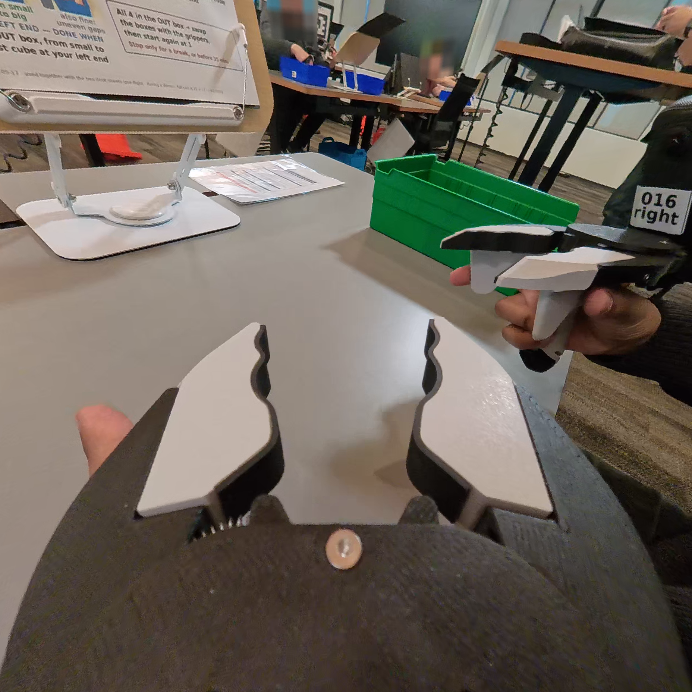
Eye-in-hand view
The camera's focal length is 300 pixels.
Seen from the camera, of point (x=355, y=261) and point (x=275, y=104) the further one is point (x=275, y=104).
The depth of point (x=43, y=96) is 0.24m.
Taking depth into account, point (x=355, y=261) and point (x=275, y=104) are 2.51m apart.
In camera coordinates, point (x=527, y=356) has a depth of 0.27m.
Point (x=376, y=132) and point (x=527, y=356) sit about 4.43m from each other.
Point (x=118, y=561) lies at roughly 0.05m from the camera.
